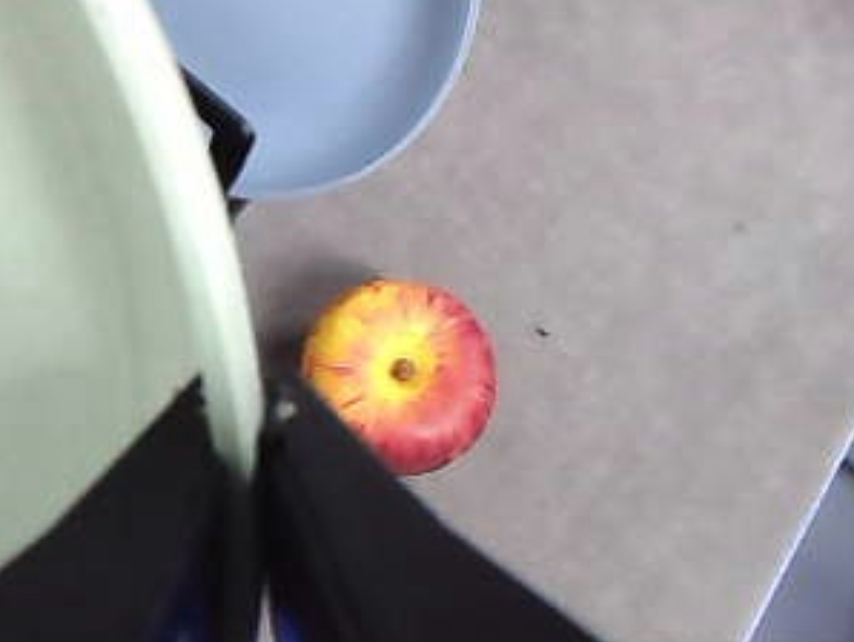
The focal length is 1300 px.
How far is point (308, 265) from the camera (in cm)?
54.7
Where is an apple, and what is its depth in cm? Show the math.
Position in the image: (399, 351)
Endpoints: (343, 297), (475, 436)
Apparent size = sqrt((475 - 343)**2 + (436 - 297)**2) = 192 px
Actual size ~ 6.9 cm
Distance from the camera = focal length * actual size / apparent size = 1300 * 6.9 / 192 = 46.7 cm
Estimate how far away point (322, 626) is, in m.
0.090
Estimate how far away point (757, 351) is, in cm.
56.3
